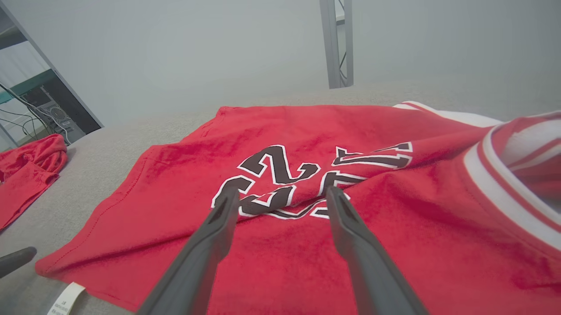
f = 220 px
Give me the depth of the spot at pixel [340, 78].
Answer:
618mm.
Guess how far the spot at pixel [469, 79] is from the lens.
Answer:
299mm.
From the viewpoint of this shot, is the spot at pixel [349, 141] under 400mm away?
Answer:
Yes.
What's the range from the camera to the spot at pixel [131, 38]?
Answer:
635mm.
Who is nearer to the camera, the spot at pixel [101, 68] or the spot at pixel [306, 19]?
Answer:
The spot at pixel [306, 19].
